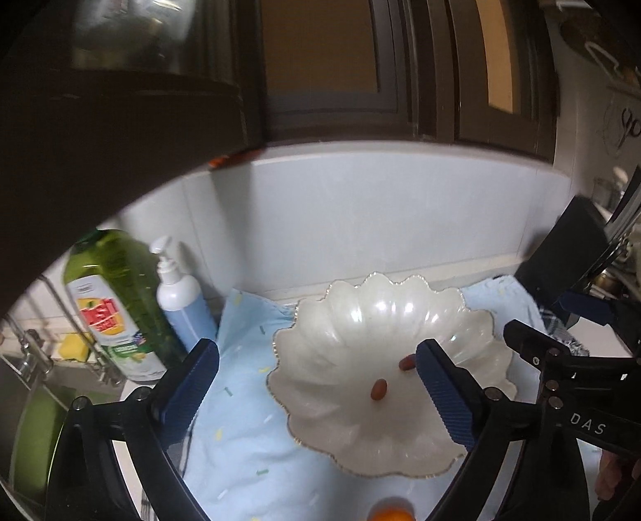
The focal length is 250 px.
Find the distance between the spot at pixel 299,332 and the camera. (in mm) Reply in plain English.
In this image, the depth of the spot at pixel 299,332 is roughly 309 millimetres.
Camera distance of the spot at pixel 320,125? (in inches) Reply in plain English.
The distance between the lens and the spot at pixel 320,125 is 15.2 inches.
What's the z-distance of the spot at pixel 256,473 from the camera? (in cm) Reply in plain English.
From the viewpoint of this photo, the spot at pixel 256,473 is 18.9 centimetres away.
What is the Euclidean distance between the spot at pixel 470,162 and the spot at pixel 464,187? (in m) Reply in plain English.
A straight line from the spot at pixel 470,162 to the spot at pixel 464,187 would be 0.042 metres long.
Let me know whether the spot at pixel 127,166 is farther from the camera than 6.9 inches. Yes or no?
No
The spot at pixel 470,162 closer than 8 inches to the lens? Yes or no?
No
